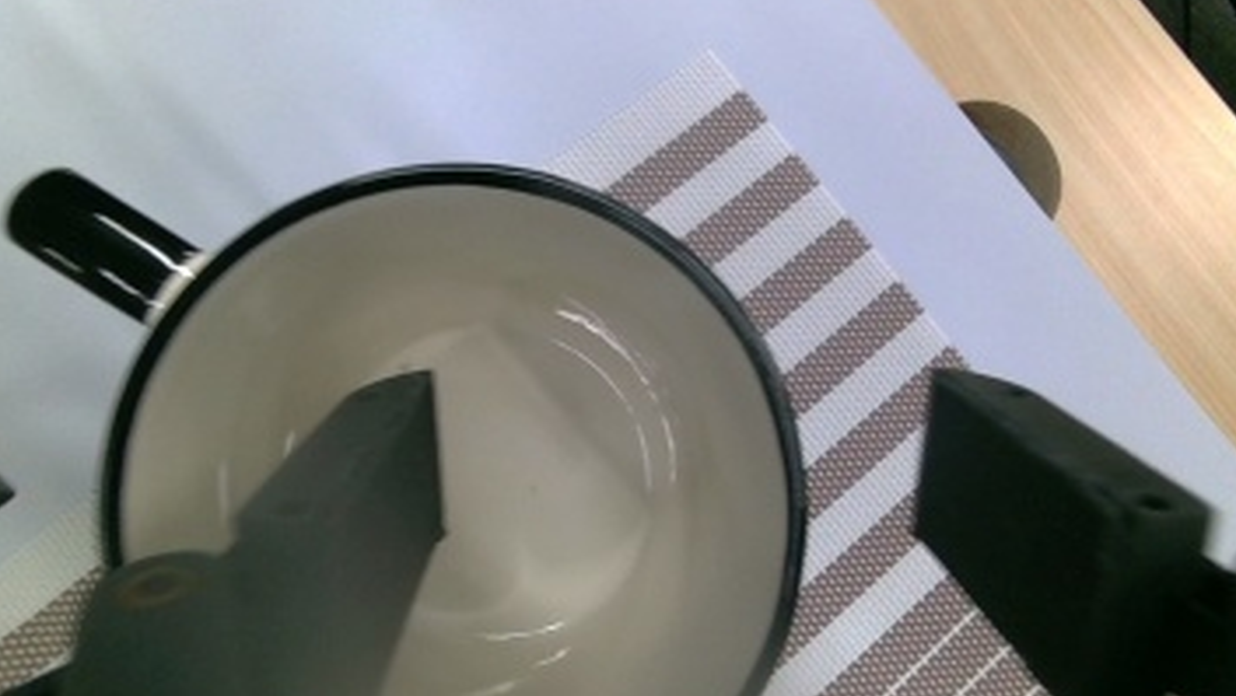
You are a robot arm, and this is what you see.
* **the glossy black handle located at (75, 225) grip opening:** 0.5 inches
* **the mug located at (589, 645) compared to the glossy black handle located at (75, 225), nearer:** the glossy black handle
